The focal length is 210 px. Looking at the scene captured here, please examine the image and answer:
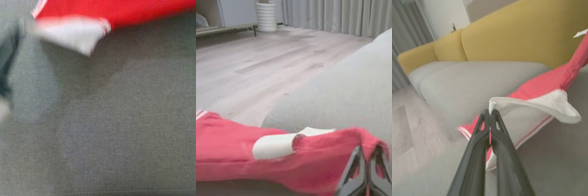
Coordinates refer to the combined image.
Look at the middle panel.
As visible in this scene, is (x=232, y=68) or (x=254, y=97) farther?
(x=232, y=68)

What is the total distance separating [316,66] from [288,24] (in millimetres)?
2204

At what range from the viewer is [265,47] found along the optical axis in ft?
8.605

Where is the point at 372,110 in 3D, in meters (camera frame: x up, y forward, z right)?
(-0.025, 0.483, 0.178)

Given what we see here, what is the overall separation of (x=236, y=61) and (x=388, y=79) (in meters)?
1.685

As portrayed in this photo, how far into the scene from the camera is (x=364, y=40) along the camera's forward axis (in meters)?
3.108

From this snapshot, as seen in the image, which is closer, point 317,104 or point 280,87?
point 317,104

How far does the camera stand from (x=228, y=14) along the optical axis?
8.967ft

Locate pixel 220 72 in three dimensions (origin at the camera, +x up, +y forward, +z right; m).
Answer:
(0.175, 1.897, -0.518)

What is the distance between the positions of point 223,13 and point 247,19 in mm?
346

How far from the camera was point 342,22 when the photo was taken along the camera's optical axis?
11.501 ft

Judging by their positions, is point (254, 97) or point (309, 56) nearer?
point (254, 97)

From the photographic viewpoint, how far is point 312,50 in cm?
251.4

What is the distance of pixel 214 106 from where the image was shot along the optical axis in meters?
1.356

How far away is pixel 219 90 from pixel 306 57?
98.0 centimetres

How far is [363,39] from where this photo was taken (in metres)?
3.226

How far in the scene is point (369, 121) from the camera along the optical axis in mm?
453
